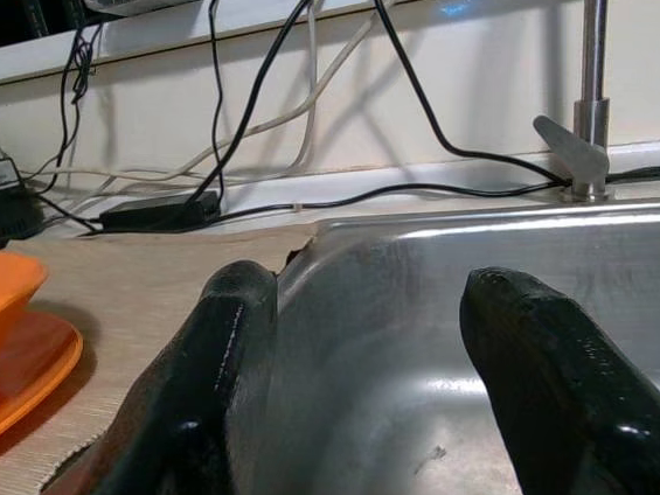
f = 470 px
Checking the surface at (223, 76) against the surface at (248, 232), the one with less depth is the surface at (248, 232).
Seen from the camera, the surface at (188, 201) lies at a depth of 53.2 centimeters.
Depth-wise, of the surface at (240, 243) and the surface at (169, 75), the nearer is the surface at (240, 243).
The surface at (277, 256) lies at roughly 38.6 centimeters from the camera.
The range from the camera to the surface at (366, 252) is 42.0 centimeters.
